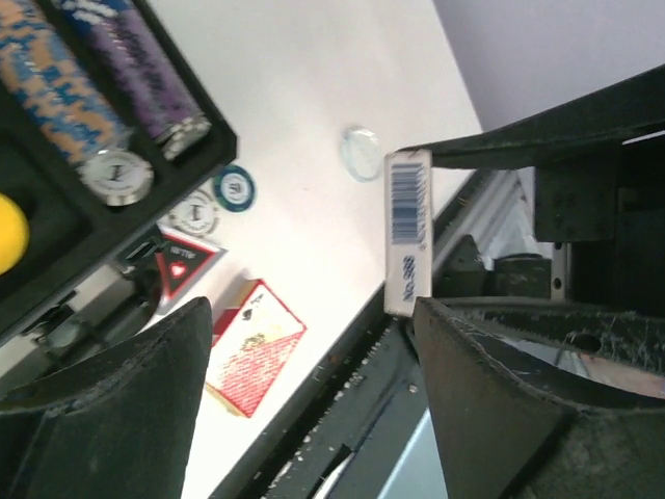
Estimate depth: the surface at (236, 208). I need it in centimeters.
37.4 centimeters.

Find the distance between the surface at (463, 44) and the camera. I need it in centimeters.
About 69.8 centimeters.

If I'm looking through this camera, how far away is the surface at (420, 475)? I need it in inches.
Roughly 20.1 inches from the viewpoint.

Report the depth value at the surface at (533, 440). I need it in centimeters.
Around 6.7 centimeters.

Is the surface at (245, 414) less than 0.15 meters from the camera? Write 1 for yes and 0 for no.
0

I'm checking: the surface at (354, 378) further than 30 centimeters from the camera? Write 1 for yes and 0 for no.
1

